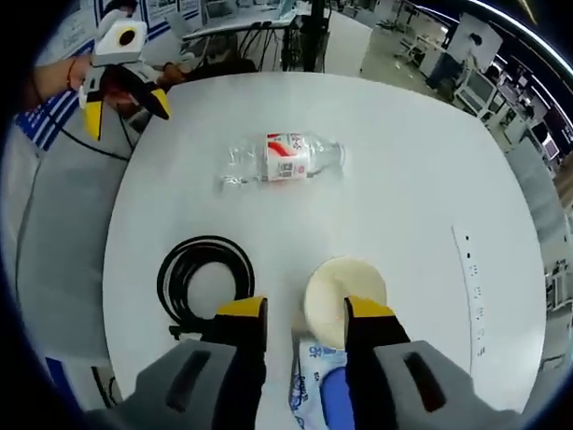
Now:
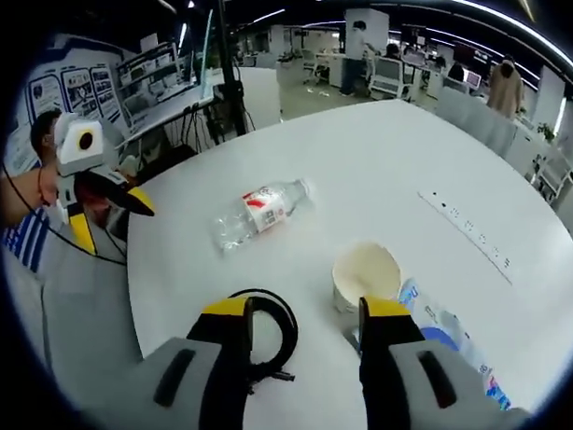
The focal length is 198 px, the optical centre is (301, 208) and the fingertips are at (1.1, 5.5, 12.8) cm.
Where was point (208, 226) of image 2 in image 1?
[221, 151]
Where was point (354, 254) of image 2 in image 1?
[345, 264]
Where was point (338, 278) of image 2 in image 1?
[317, 278]
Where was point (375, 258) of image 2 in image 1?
[365, 277]
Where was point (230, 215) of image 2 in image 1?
[245, 148]
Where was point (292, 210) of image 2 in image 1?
[316, 173]
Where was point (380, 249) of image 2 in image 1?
[372, 271]
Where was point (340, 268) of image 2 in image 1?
[325, 270]
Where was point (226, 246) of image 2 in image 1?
[226, 180]
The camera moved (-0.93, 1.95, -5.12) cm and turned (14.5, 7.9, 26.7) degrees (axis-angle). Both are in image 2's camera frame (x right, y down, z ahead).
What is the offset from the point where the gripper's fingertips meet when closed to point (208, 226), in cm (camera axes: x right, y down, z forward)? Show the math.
Match in image 1: (221, 151)
Lens distortion: small
With the camera's turn undone = (221, 151) rotated by (-14.5, -7.9, -26.7) degrees = (183, 249)
Shift in x = 183 - 208 = -25 px
Pixels from centre = 183 - 301 = -118 px
Depth = (focal length * move right - pixels from centre * move ahead) / shift = (198 * (-0.93) - (-118) * (-5.12)) / (-25) = (-184.14 - 604.16) / (-25) = -788.3 / (-25) = 31.5 cm
Right of the camera ~ -16.2 cm
Down from the camera ~ 3.0 cm
From the fingertips = (right, down, depth) - fingertips = (-16.2, 3.0, 31.5) - (1.1, 5.5, 12.8) = (-17.3, -2.5, 18.7) cm
If I closed now, would that point be between the fingertips? no
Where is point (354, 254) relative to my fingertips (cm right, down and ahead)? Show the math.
Match in image 1: (345, 264)
Lens distortion: small
With the camera's turn undone = (345, 264) rotated by (-14.5, -7.9, -26.7) degrees = (354, 297)
Shift in y = 297 - 254 = 43 px
Pixels from centre = 297 - 208 = 89 px
Depth = (focal length * move down - pixels from centre * move ahead) / shift = (198 * 1.95 - 89 * (-5.12)) / 43 = (386.1 - (-455.68)) / 43 = 841.78 / 43 = 19.6 cm
Right of the camera ~ 5.4 cm
Down from the camera ~ 4.7 cm
From the fingertips = (right, down, depth) - fingertips = (5.4, 4.7, 19.6) - (1.1, 5.5, 12.8) = (4.3, -0.8, 6.8) cm
If I closed now, would that point be between the fingertips? no
